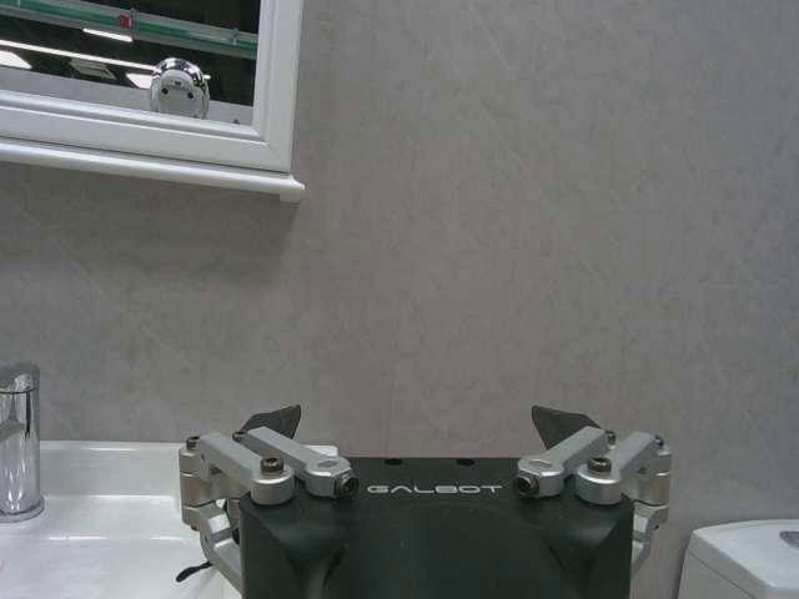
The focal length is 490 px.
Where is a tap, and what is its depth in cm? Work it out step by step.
Pixel: (20, 493)
Opposite edges: (21, 365), (21, 519)
Size in pixels = 519 − 365 = 154 px
Physical size ≈ 18.1 cm
Depth = focal length × physical size ÷ size in pixels = 490 × 18.1 ÷ 154 = 57.6 cm
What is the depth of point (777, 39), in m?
0.721
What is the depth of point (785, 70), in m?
0.731
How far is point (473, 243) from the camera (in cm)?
68.2
